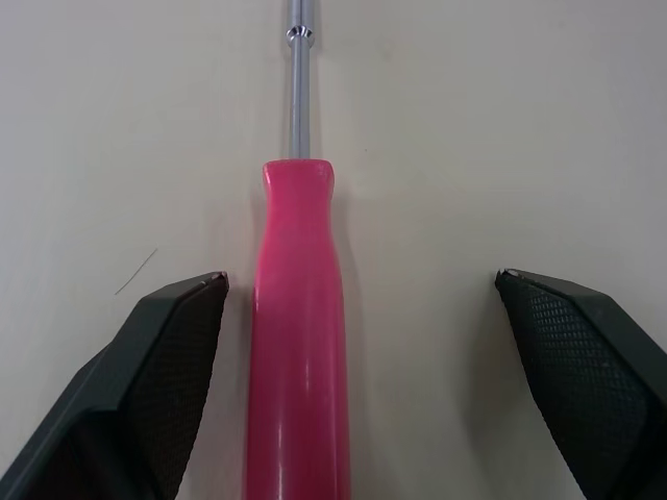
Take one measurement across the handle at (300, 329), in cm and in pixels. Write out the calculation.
True span: about 1.9 cm
Endpoints: (252, 329), (343, 329)
Span in the image = 343 - 252 = 91 px
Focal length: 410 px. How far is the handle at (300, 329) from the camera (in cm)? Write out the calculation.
Depth = focal length * true span / span in the image = 410 * 1.9 / 91 = 8.6 cm
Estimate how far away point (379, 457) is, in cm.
8.9
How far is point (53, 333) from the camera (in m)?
0.098
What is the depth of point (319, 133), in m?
0.122
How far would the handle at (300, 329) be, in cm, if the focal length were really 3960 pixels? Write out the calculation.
Depth = focal length * true span / span in the image = 3960 * 1.9 / 91 = 82.7 cm
